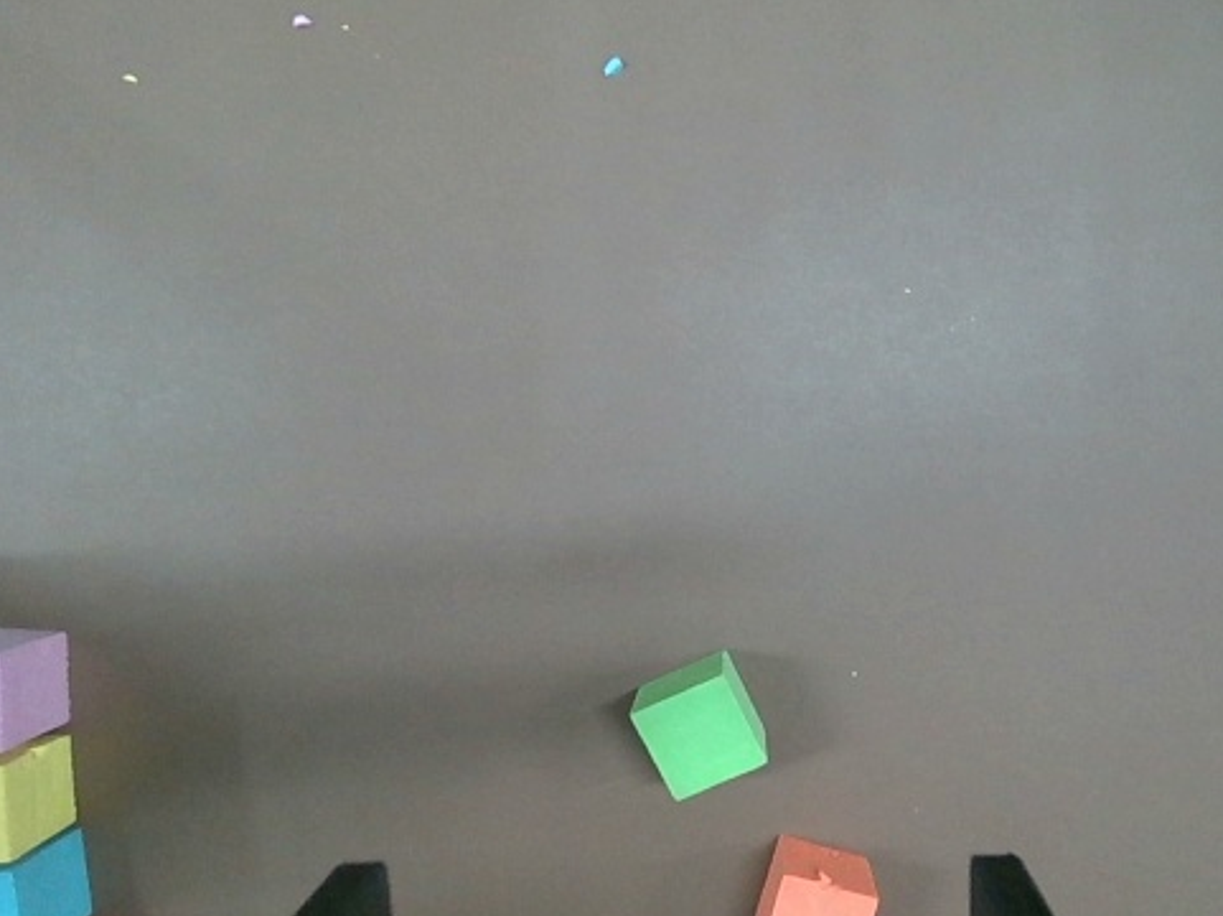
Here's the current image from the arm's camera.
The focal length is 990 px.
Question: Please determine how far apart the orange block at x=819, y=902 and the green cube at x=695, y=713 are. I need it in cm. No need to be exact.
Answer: approx 14 centimetres

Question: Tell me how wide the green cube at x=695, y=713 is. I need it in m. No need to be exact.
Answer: 0.06 metres

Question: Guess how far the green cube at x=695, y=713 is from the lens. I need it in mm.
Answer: It's roughly 568 millimetres from the lens.

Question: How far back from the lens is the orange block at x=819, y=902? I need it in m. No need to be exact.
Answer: Maybe 0.58 metres.

